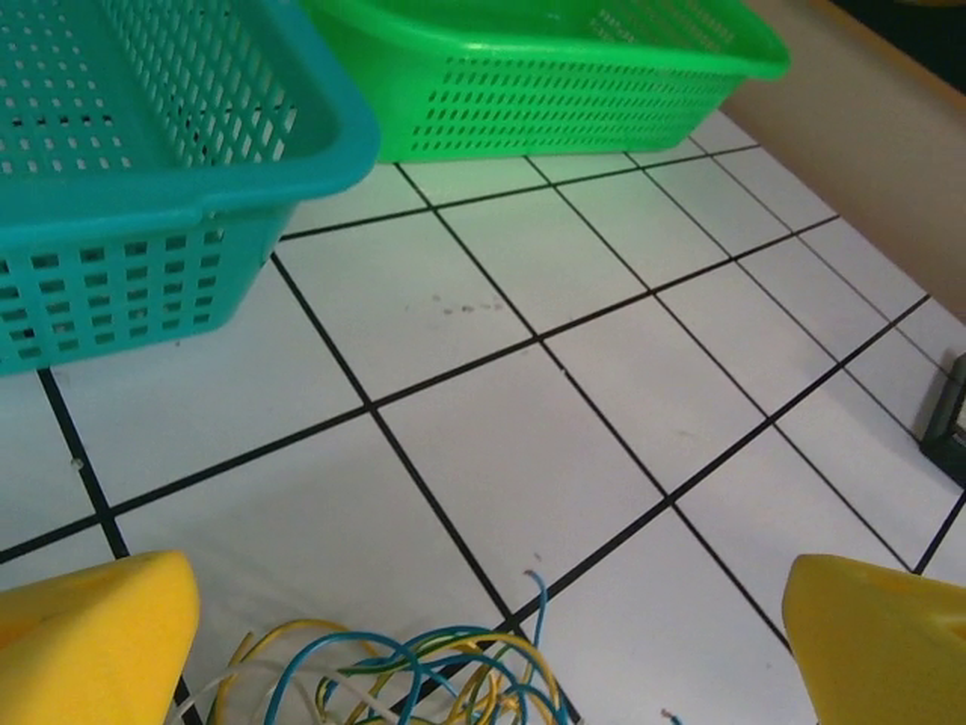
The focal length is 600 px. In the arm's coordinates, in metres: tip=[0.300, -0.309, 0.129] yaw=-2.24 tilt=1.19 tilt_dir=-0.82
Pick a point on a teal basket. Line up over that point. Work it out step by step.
Teal basket: at (169, 127)
Where the gripper would land: (347, 718)
Error right in the picture ≈ -0.121 m
Error up in the picture ≈ 0.224 m
Picture right, in the arm's axes = (cos(yaw), sin(yaw)) = (cos(-2.24), sin(-2.24)) = (-0.620, -0.784)
Picture up, in the arm's axes = (-sin(yaw), cos(yaw)) = (0.784, -0.620)
Move = error right · picture right + error up · picture up = -0.121 · (-0.620, -0.784) + 0.224 · (0.784, -0.620) = (0.251, -0.044) m
New position = tip + move = (0.300, -0.309) + (0.251, -0.044) = (0.551, -0.353) m
Distance to move = √(0.251² + (-0.044)²) = 0.255 m
Already lined up (within 0.02 m)? 0.255 ≥ 0.02, so no
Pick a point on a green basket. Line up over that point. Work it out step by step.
Green basket: at (464, 79)
Where the gripper would land: (347, 718)
Error right in the picture ≈ 0.004 m
Error up in the picture ≈ 0.269 m
Picture right, in the arm's axes = (cos(yaw), sin(yaw)) = (cos(-2.24), sin(-2.24)) = (-0.620, -0.784)
Picture up, in the arm's axes = (-sin(yaw), cos(yaw)) = (0.784, -0.620)
Move = error right · picture right + error up · picture up = 0.004 · (-0.620, -0.784) + 0.269 · (0.784, -0.620) = (0.208, -0.170) m
New position = tip + move = (0.300, -0.309) + (0.208, -0.170) = (0.508, -0.479) m
Distance to move = √(0.208² + (-0.170)²) = 0.269 m
Already lined up (within 0.02 m)? 0.269 ≥ 0.02, so no
